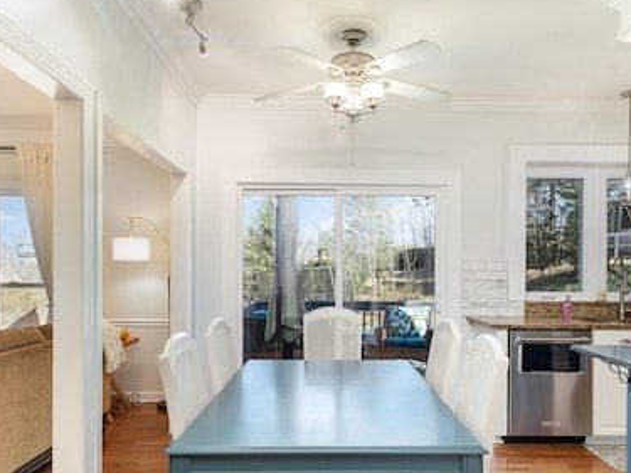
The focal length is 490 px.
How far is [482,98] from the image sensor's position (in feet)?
13.0

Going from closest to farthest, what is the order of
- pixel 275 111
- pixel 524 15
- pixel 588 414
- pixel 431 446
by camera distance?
pixel 431 446 → pixel 524 15 → pixel 588 414 → pixel 275 111

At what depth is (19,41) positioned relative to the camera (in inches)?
69.2

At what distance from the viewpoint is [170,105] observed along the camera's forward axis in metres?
3.39

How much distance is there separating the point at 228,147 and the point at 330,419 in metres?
2.91

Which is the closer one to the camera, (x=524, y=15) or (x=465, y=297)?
(x=524, y=15)

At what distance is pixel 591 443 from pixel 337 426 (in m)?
2.86

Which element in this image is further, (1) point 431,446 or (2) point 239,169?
(2) point 239,169

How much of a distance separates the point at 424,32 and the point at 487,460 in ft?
7.83

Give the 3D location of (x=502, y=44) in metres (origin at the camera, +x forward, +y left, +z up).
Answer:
(3.08, -1.16, 1.17)

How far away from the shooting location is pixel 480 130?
13.2 feet

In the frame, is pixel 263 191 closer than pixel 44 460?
No

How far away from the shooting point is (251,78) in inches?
143

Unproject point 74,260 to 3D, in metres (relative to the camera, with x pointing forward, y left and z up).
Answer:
(2.09, 1.02, -0.11)

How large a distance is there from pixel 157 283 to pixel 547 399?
11.7 ft

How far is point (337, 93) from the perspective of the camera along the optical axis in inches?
94.8

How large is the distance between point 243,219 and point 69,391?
222cm

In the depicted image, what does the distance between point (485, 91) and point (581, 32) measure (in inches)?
37.9

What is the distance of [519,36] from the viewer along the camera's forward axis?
9.75ft

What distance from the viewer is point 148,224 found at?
4733 millimetres

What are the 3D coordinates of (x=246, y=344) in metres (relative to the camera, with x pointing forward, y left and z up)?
(4.05, 0.58, -0.92)

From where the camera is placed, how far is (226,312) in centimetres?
394

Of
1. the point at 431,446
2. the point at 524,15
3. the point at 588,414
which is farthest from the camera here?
the point at 588,414
